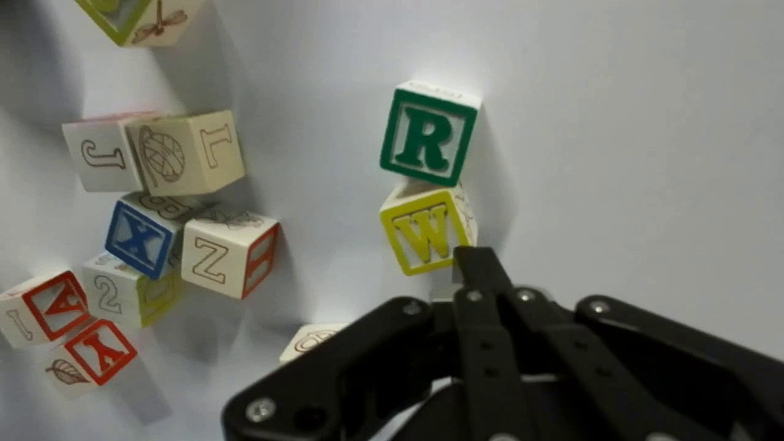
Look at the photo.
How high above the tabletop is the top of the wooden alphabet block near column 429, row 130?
Its top is 1.3 in up.
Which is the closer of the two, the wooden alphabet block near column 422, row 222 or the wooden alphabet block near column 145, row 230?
That would be the wooden alphabet block near column 422, row 222.
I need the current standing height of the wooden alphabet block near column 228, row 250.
I'd say 1.4 in.
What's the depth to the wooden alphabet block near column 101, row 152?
About 7.7 in from the camera.
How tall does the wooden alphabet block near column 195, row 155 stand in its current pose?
I'd say 1.3 in.
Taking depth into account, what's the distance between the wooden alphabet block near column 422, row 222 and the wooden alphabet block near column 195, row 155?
Somewhere around 3.9 in.
